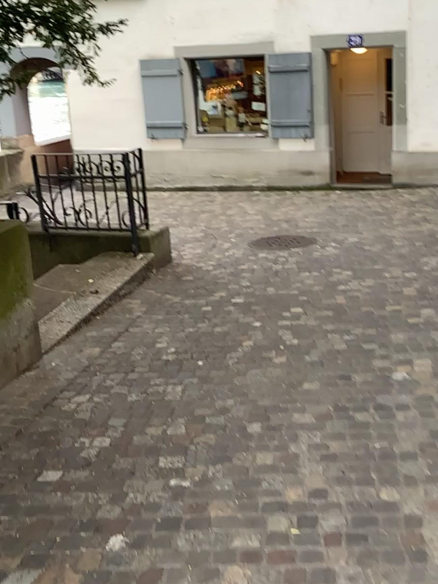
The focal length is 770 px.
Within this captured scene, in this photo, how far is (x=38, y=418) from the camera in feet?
13.2

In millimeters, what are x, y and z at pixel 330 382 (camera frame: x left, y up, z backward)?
(-603, -486, -4165)

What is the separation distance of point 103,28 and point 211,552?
2.80 metres

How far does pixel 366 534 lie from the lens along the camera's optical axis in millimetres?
2764

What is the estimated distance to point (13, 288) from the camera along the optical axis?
461cm

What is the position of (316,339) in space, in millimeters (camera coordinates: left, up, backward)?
(-619, -299, -4893)

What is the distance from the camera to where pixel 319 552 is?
269 centimetres

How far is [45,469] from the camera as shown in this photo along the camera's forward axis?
3.51 m

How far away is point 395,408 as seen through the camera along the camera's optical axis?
147 inches

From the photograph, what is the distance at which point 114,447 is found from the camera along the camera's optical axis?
3653 millimetres

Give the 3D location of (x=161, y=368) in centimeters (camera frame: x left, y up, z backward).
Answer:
(34, -45, -465)

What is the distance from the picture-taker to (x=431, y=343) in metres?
4.52

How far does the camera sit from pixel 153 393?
426 centimetres
